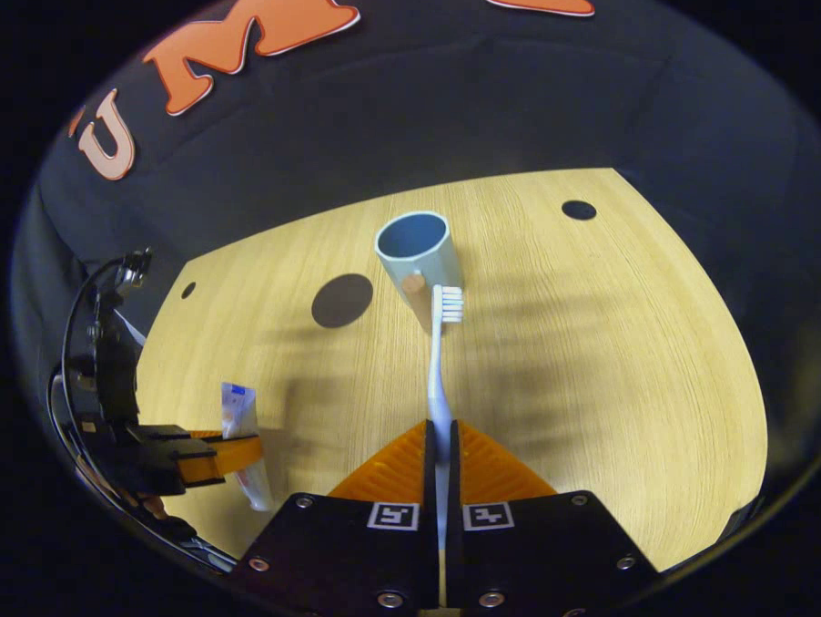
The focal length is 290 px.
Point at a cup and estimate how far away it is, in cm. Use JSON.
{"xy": [412, 241], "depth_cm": 31.9}
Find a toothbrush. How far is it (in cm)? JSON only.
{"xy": [445, 295], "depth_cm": 18.0}
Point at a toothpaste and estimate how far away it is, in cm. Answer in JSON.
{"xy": [242, 405], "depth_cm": 23.0}
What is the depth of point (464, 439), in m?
0.125
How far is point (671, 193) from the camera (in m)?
0.417
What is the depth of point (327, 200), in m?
0.525
